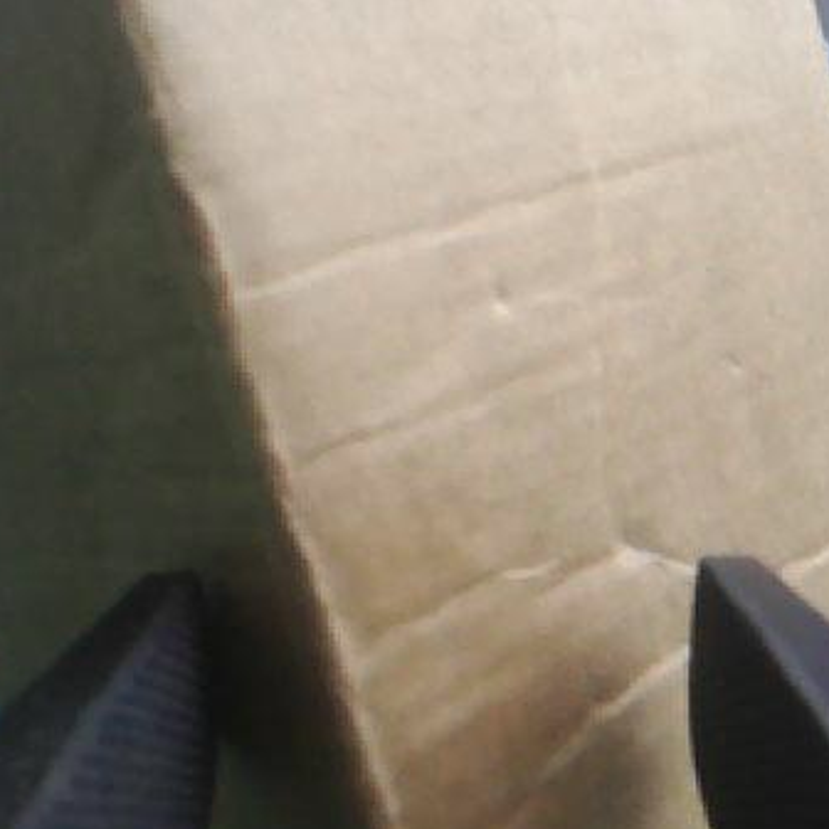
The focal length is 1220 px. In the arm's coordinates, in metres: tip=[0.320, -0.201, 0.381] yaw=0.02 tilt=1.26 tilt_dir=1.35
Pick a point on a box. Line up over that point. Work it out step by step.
Box: pixel (354, 210)
Spot straight below the gripper: (455, 649)
Gap right in the picture ≈ -0.028 m
Gap up in the picture ≈ 0.025 m
Picture right, in the arm's axes = (cos(yaw), sin(yaw)) = (cos(0.02), sin(0.02)) = (1.000, 0.020)
Picture up, in the arm's axes = (-sin(yaw), cos(yaw)) = (-0.020, 1.000)
Move = gap right × picture right + gap up × picture up = -0.028 × (1.000, 0.020) + 0.025 × (-0.020, 1.000) = (-0.029, 0.024) m
Goal = tip + move = (0.320, -0.201) + (-0.029, 0.024) = (0.291, -0.177) m
Length of the move = √((-0.029)² + 0.024²) = 0.038 m
Lined up before the move (within 0.02 m)? 0.038 ≥ 0.02, so no
